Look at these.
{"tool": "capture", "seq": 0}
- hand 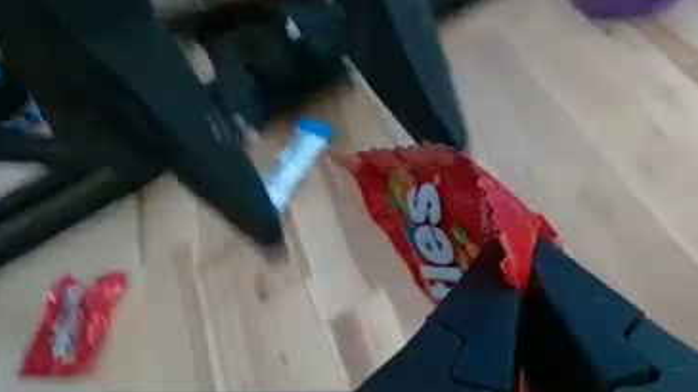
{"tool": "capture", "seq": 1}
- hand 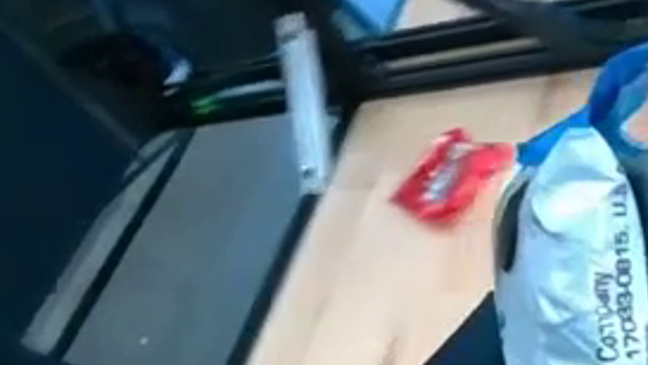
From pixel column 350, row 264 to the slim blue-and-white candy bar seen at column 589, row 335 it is 0.532 m.
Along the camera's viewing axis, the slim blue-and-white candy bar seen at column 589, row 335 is 0.071 m out.
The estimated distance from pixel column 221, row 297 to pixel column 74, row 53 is 0.325 m.
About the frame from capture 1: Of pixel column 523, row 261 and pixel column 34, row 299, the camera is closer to pixel column 523, row 261.
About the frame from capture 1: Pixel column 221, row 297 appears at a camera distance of 0.660 m.
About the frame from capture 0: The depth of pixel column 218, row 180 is 0.127 m.
